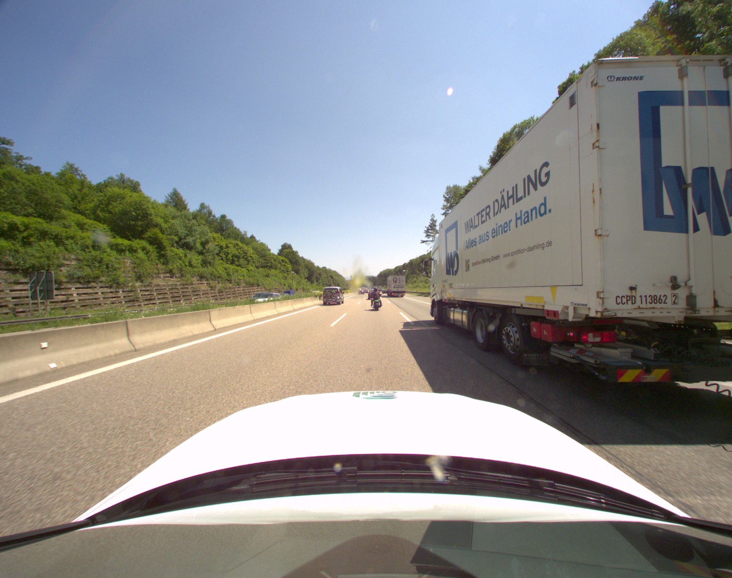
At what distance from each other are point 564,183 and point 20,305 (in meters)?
37.1

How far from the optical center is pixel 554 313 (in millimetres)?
3934

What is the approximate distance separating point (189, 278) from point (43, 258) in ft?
64.2

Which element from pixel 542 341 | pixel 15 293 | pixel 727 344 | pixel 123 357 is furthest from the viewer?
pixel 15 293

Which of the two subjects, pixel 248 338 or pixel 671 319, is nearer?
pixel 671 319

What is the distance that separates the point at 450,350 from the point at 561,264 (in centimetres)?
341

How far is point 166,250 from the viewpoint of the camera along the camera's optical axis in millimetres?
40053

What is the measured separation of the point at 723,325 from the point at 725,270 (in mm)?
608

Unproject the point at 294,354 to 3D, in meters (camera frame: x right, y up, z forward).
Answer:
(-1.78, -1.54, 6.40)

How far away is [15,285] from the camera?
2251cm

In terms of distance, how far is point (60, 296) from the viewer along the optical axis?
2561 cm

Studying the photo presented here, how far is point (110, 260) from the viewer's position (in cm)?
3130

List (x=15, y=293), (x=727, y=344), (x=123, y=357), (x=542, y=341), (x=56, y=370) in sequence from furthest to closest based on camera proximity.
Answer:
(x=15, y=293), (x=123, y=357), (x=56, y=370), (x=542, y=341), (x=727, y=344)

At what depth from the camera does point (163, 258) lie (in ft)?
131

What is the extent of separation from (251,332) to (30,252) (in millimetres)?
30010

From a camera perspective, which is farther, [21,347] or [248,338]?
[248,338]

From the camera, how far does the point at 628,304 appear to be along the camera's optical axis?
8.92ft

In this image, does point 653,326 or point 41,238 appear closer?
point 653,326

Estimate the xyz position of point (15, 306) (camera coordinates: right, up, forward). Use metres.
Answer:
(-28.76, -1.56, 22.15)

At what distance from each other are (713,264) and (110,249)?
151ft

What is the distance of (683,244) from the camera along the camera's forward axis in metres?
2.52

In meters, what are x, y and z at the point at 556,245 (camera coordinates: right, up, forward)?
(2.55, 0.56, 3.78)

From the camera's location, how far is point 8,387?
4451 mm
